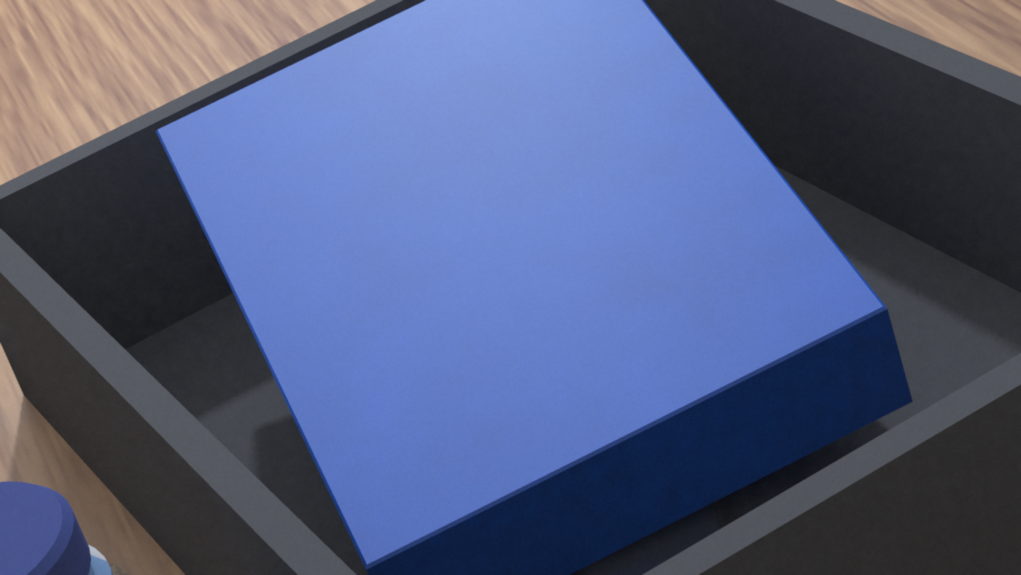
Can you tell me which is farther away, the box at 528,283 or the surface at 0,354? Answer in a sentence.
Depth comparison of the box at 528,283 and the surface at 0,354: the farther is the surface at 0,354.
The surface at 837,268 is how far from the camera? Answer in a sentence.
The picture puts the surface at 837,268 at a depth of 29.2 inches.
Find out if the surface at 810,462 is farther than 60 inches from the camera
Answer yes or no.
no
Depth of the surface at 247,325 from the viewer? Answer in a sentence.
The distance from the camera to the surface at 247,325 is 37.0 inches.
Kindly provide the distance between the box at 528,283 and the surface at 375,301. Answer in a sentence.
As the crow flies, the box at 528,283 to the surface at 375,301 is 1.8 inches.
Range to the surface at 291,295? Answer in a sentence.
The surface at 291,295 sits 31.4 inches from the camera.
